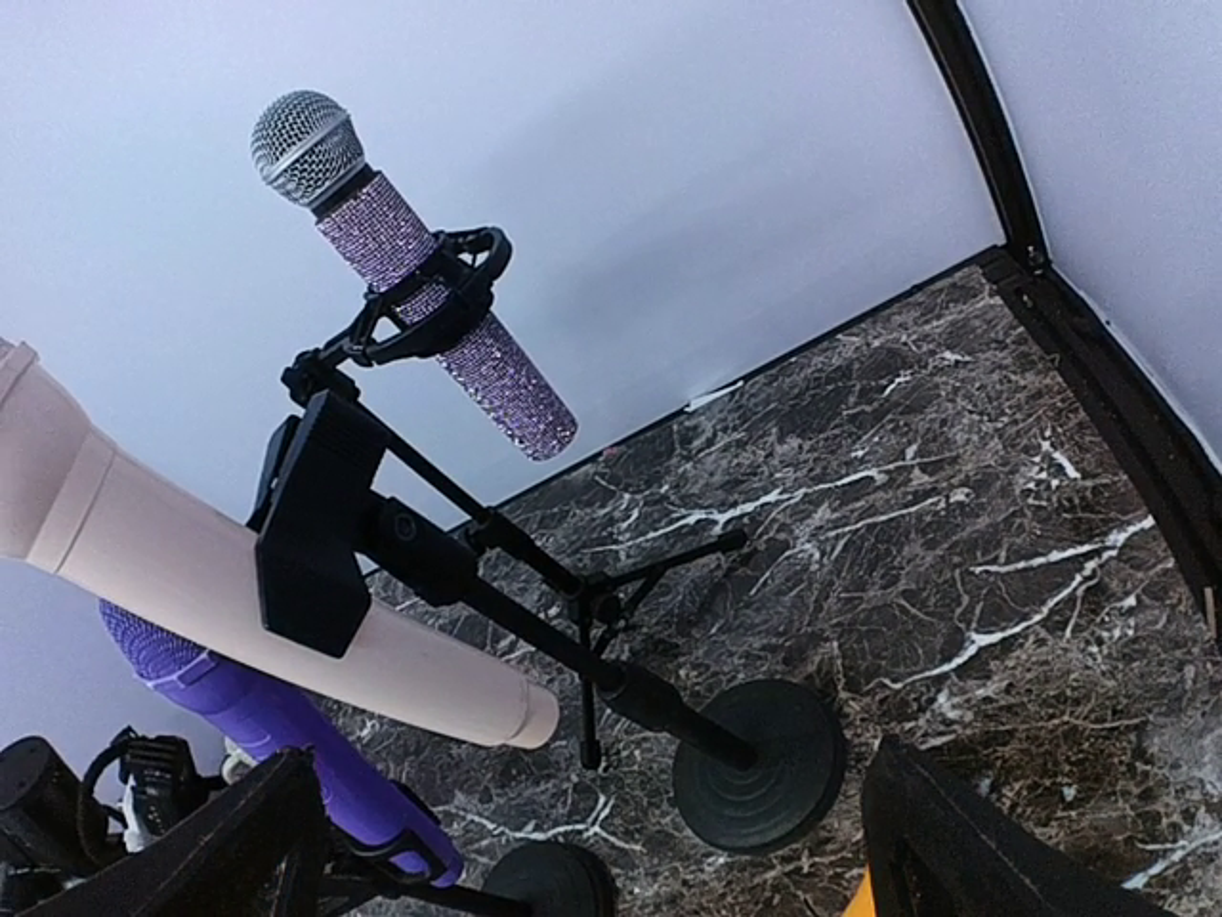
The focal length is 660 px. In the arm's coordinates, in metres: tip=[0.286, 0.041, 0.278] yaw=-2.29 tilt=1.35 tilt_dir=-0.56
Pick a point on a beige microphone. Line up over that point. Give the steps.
Beige microphone: at (230, 574)
Where the gripper would land: (928, 908)
Gap right in the image ≈ -0.077 m
Gap up in the image ≈ 0.050 m
Image right, in the arm's axes = (cos(yaw), sin(yaw)) = (cos(-2.29), sin(-2.29)) = (-0.659, -0.752)
Image up, in the arm's axes = (-sin(yaw), cos(yaw)) = (0.752, -0.659)
Move = gap right × image right + gap up × image up = -0.077 × (-0.659, -0.752) + 0.050 × (0.752, -0.659) = (0.088, 0.025) m
Target = tip + move = (0.286, 0.041) + (0.088, 0.025) = (0.374, 0.066) m
Length of the move = √(0.088² + 0.025²) = 0.091 m
Lined up before moving (within 0.02 m)? 0.091 ≥ 0.02, so no
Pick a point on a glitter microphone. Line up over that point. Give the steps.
Glitter microphone: at (430, 297)
Where the gripper would land: (928, 908)
Gap right in the image ≈ -0.086 m
Gap up in the image ≈ 0.239 m
Image right, in the arm's axes = (cos(yaw), sin(yaw)) = (cos(-2.29), sin(-2.29)) = (-0.659, -0.752)
Image up, in the arm's axes = (-sin(yaw), cos(yaw)) = (0.752, -0.659)
Move = gap right × image right + gap up × image up = -0.086 × (-0.659, -0.752) + 0.239 × (0.752, -0.659) = (0.236, -0.093) m
Target = tip + move = (0.286, 0.041) + (0.236, -0.093) = (0.522, -0.052) m
Length of the move = √(0.236² + (-0.093)²) = 0.254 m
Lined up before moving (within 0.02 m)? 0.254 ≥ 0.02, so no
